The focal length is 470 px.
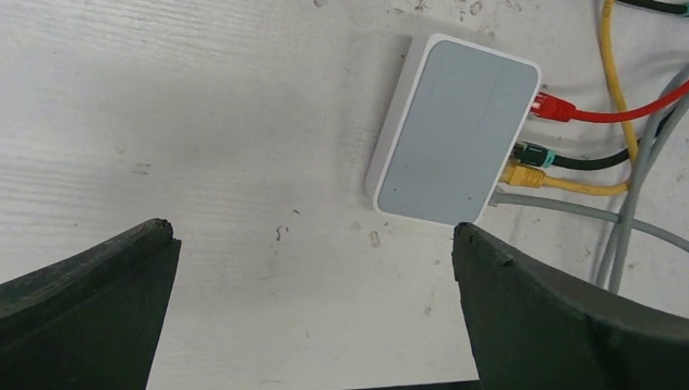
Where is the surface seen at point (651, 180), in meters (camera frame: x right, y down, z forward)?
(0.245, -0.012, 0.382)

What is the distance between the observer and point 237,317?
0.278 meters

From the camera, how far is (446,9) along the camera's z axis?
27.4cm

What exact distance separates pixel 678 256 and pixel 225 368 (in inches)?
15.47

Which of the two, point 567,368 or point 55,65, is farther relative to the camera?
point 55,65

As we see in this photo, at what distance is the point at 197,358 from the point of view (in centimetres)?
27.6

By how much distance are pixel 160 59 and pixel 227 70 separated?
33mm

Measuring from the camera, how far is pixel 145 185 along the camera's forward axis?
0.238 metres

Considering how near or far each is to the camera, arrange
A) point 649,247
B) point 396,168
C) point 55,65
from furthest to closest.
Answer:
point 649,247, point 396,168, point 55,65

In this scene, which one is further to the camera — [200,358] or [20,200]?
[200,358]

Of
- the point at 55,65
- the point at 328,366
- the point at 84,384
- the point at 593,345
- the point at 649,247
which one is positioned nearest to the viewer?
the point at 593,345

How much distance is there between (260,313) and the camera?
0.928ft

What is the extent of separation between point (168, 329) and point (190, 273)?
0.035 meters

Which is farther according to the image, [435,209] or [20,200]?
[435,209]

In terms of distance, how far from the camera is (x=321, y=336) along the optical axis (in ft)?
0.997

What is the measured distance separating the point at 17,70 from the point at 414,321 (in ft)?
0.895

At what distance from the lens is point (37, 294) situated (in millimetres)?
84

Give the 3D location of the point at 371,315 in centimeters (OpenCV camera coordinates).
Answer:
(1.7, 7.9, 31.4)

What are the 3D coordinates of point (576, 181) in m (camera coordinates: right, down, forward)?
(0.169, -0.010, 0.350)

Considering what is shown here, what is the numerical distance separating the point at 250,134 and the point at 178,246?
0.111 m

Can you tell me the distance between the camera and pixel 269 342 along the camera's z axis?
0.291 meters

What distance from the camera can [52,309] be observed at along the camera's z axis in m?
0.083

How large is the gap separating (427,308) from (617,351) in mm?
273
